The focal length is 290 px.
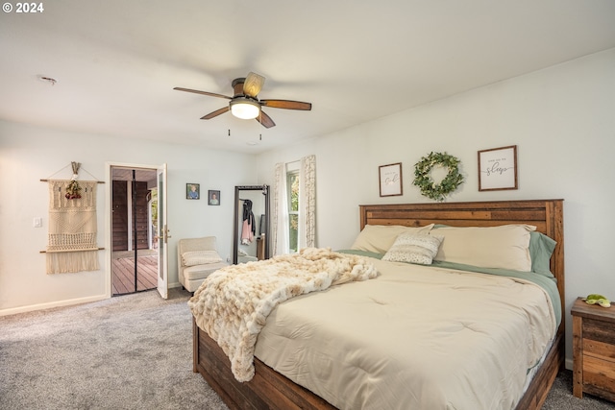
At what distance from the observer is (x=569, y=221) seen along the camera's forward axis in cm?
232

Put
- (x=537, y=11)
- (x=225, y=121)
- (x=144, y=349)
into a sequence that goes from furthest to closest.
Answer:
1. (x=225, y=121)
2. (x=144, y=349)
3. (x=537, y=11)

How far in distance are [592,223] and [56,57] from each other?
431 centimetres

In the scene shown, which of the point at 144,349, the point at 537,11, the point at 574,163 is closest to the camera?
the point at 537,11

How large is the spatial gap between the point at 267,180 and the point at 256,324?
14.1 feet

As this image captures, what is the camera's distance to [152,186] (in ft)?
26.1

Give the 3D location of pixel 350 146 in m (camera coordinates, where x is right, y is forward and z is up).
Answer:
(0.62, 4.13, 0.84)

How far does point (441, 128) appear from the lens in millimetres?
3131

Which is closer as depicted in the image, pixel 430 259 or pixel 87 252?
pixel 430 259

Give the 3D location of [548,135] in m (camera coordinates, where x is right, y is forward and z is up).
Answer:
(2.04, 2.43, 0.59)

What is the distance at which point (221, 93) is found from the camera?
9.39 feet

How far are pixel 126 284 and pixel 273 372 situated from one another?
4.94m

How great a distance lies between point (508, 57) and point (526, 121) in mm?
625

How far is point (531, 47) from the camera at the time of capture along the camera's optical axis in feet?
6.99

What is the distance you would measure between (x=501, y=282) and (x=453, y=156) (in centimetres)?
152

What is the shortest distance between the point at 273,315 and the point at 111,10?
6.55ft

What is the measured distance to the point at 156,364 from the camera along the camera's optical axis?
2.47 meters

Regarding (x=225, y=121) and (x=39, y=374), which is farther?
(x=225, y=121)

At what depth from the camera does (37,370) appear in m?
2.39

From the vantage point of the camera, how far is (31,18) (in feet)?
5.75

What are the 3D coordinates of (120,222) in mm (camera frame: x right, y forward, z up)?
(-5141, 7887, -476)

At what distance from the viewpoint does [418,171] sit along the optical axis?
3275 millimetres

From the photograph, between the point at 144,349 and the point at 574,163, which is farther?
the point at 144,349
